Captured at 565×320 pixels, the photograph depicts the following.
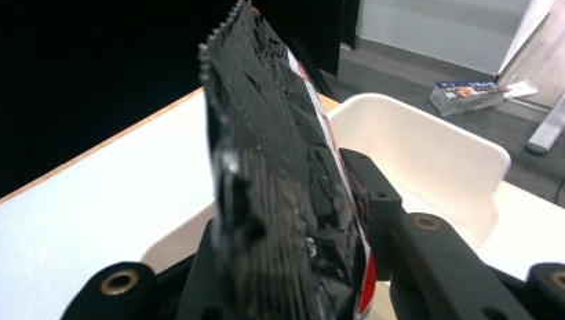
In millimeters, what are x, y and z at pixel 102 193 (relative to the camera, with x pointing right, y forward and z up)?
(-203, 337, -38)

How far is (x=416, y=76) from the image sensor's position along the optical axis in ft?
4.983

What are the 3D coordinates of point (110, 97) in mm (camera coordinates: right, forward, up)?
(-432, 752, 158)

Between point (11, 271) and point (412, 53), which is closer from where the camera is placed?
point (11, 271)

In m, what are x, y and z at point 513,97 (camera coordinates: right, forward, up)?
(1.036, 1.328, 0.282)

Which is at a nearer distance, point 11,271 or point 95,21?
point 11,271

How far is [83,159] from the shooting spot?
37.9 cm

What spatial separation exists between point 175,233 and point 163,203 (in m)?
0.146

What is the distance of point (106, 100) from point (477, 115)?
4.582 ft

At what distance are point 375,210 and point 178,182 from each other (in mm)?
298

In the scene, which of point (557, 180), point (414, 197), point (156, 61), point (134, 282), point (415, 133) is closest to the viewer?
point (134, 282)

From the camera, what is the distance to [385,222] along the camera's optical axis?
0.079 m

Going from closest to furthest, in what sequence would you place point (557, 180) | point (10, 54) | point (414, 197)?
point (414, 197), point (10, 54), point (557, 180)

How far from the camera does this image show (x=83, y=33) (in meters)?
0.646

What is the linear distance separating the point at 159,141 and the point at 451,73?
4.908ft

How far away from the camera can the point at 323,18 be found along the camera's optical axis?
1267 mm

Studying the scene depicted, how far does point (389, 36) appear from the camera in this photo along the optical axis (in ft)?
5.236

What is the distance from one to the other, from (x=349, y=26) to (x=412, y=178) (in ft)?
5.321

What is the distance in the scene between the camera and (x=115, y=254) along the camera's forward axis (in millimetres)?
283

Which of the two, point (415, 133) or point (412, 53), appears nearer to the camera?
point (415, 133)

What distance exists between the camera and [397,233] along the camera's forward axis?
73 mm

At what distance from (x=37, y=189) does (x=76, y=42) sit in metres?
0.444

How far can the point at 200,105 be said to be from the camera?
43.8 cm
